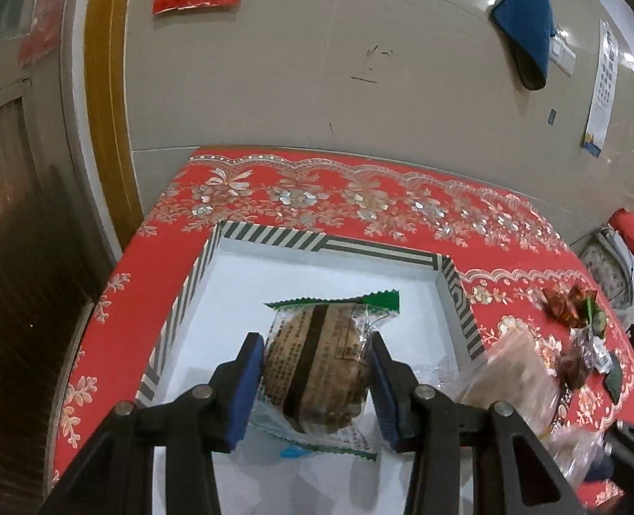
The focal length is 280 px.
### Is the spot at pixel (x=332, y=161) less than 30 cm away from where the picture was taken?
no

### Could you figure out which of the spot at pixel (x=381, y=164) and the spot at pixel (x=245, y=316) is farther away?
spot at pixel (x=381, y=164)

### Estimate depth: the spot at pixel (x=87, y=174). Give it in centimetres. Leave out the unit.
34.4

### For this image, determine the depth of the spot at pixel (x=424, y=419). Give it in centimetres. Leave out the unit.
6.6

### i need the depth for the spot at pixel (x=321, y=499)
Give it in centimetres. Leave out the unit.
11.3

